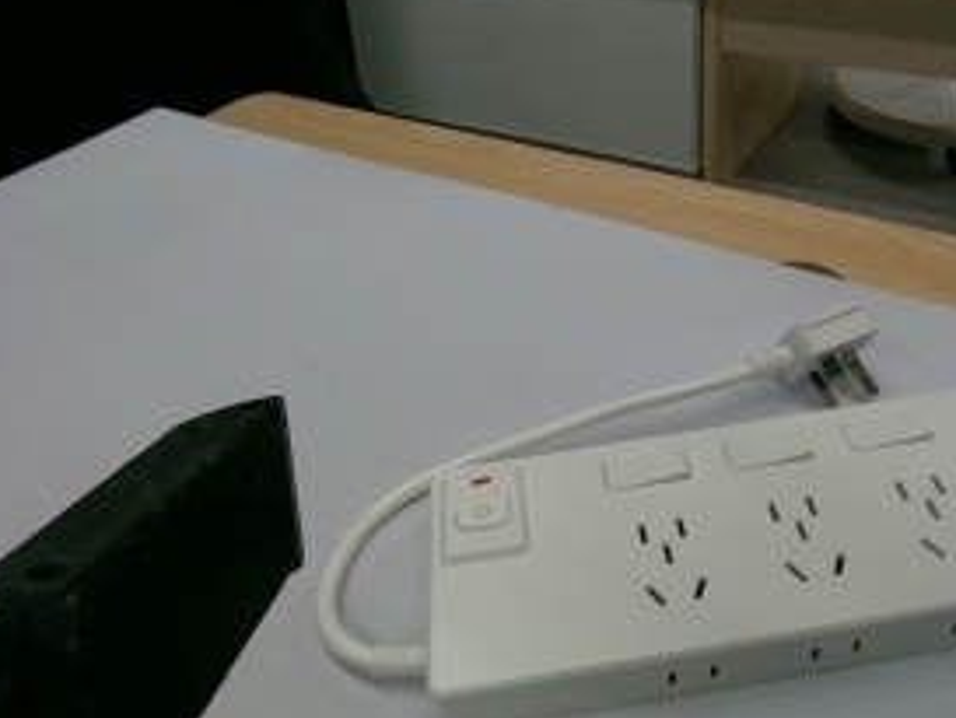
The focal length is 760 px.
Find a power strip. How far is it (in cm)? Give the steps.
Position in the image: (719, 558)
Opposite edges: (707, 427), (747, 680)
Size in pixels = sqrt((747 - 707)**2 + (680 - 427)**2) = 256 px
Actual size ~ 8.7 cm
Distance from the camera = focal length * actual size / size in pixels = 760 * 8.7 / 256 = 25.8 cm
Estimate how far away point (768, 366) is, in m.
0.309
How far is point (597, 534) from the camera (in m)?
0.249
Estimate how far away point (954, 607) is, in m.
0.221
